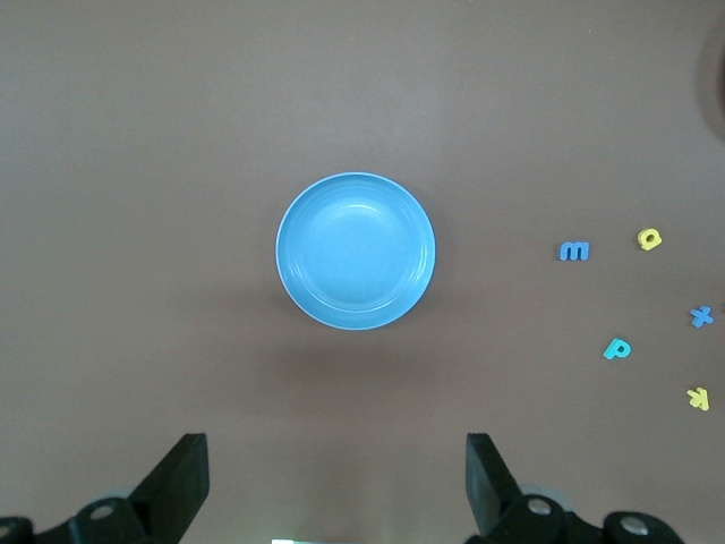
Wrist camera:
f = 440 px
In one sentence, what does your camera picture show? It shows an empty blue plate and a scattering of small colourful letter shapes on a grey-brown surface, seen from above between my two dark gripper fingers.
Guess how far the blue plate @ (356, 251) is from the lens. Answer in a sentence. The blue plate @ (356, 251) is at a depth of 55.9 cm.
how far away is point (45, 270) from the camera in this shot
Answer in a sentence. Point (45, 270) lies at roughly 56.2 cm from the camera.
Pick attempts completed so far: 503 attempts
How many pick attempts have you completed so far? I have completed 503 pick attempts so far.
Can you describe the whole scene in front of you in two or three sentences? A round blue plate sits on a plain grey-brown surface, with nothing on it. To its right are several small blue, teal and yellow pieces, most of them shaped like letters. Two dark gripper fingers reach in from the bottom of the view.
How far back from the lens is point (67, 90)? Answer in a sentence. The estimated depth of point (67, 90) from the camera is 52.1 cm.
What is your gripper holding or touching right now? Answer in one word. Nothing
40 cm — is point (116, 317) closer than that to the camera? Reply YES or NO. NO
